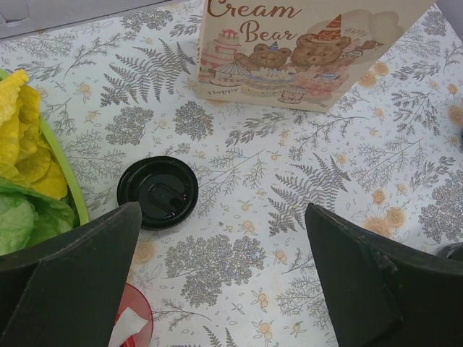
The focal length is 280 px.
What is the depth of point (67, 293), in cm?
8.3
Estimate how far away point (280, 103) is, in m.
0.432
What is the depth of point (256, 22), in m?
0.272
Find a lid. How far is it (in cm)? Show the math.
Position in the image: (160, 182)
Edge pixels: (133, 164), (185, 218)
Apparent size = sqrt((185 - 133)^2 + (218 - 164)^2) = 75 px
Actual size: about 9.3 cm
Depth = focal length * actual size / apparent size = 280 * 9.3 / 75 = 34.7 cm
